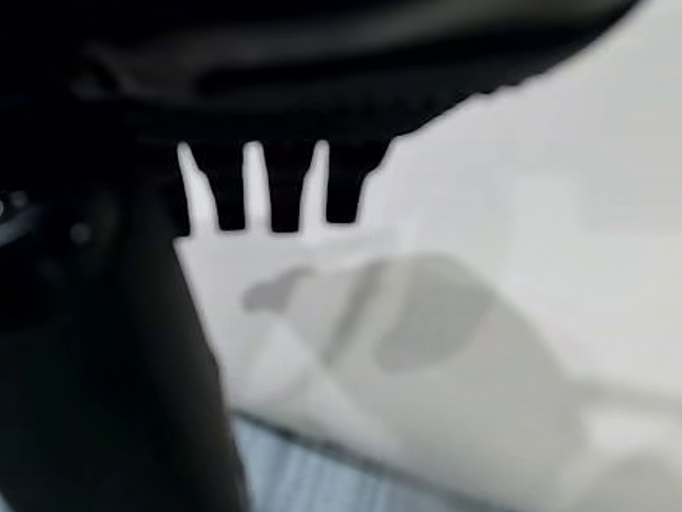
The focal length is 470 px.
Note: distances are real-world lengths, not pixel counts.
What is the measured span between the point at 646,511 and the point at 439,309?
9.7 cm

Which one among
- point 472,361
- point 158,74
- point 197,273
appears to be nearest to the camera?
point 158,74

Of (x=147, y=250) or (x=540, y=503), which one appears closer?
(x=147, y=250)

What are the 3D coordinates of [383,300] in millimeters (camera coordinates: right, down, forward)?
(17, 19, 208)

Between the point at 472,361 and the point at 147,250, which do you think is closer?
the point at 147,250

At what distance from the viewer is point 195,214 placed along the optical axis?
23.8 centimetres

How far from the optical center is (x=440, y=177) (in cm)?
21.9

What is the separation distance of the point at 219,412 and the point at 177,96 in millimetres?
60

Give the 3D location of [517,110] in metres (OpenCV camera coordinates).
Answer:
(0.079, -0.067, 0.224)

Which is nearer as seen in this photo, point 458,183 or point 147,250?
point 147,250

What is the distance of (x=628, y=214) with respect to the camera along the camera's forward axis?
7.99 inches

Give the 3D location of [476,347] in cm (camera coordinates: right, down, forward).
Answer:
(5.3, 3.6, 19.7)

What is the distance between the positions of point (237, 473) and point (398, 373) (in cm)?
10.8

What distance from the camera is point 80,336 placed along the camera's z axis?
0.200 ft

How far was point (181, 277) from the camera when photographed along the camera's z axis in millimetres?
80

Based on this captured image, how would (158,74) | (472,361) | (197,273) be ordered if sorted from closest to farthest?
(158,74), (472,361), (197,273)

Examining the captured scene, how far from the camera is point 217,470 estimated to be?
9.1 centimetres

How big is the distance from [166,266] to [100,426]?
26 mm

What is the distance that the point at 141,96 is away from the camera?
0.06 metres

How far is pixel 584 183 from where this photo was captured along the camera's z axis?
0.686 ft

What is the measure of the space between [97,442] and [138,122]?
48mm

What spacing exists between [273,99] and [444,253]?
154 mm

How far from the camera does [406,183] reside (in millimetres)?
221
